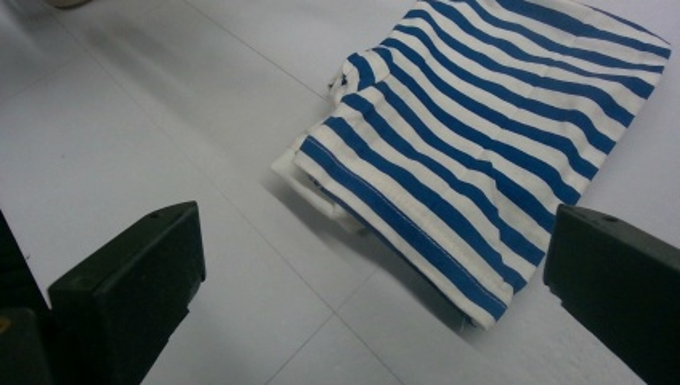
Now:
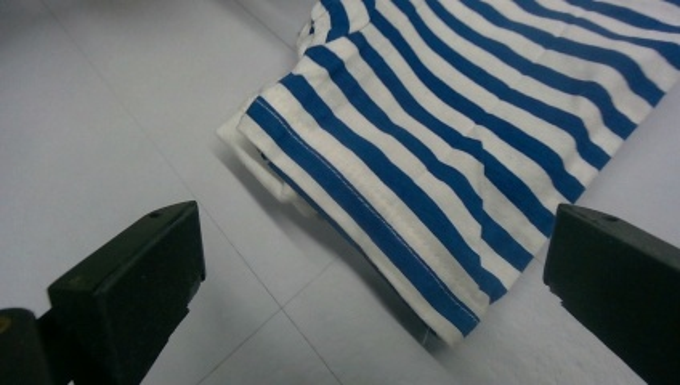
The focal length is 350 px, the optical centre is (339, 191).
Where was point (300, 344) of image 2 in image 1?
[354, 342]
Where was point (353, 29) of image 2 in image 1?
[378, 80]
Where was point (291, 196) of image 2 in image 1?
[341, 214]
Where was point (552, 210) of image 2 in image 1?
[554, 213]
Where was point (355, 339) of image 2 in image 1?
[401, 334]
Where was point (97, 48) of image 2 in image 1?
[154, 106]
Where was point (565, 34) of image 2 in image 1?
[548, 74]
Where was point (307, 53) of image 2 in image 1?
[343, 100]
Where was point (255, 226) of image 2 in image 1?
[305, 245]
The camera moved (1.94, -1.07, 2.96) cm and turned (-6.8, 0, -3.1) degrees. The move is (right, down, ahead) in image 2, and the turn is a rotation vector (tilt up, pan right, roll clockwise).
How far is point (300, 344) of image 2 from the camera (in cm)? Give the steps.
In image 1: (354, 342)
Lens distortion: small
Corrected for the turn = (354, 342) rotated by (6.8, 0, 3.1) degrees = (347, 295)
Shift in y = 295 - 344 = -49 px
Pixels from centre = 295 - 191 = 104 px
Depth = (focal length × move down - pixels from centre × move ahead) / shift = (350 × (-1.07) - 104 × 2.96) / (-49) = (-374.5 - 307.84) / (-49) = -682.34 / (-49) = 13.9 cm
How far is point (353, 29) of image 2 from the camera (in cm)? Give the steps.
In image 1: (378, 80)
Lens distortion: small
Corrected for the turn = (378, 80) rotated by (6.8, 0, 3.1) degrees = (387, 35)
Shift in x = 387 - 353 = 34 px
Pixels from centre = 387 - 339 = 48 px
Depth = (focal length × move right - pixels from centre × move ahead) / shift = (350 × 1.94 - 48 × 2.96) / 34 = (679 - 142.08) / 34 = 536.92 / 34 = 15.8 cm
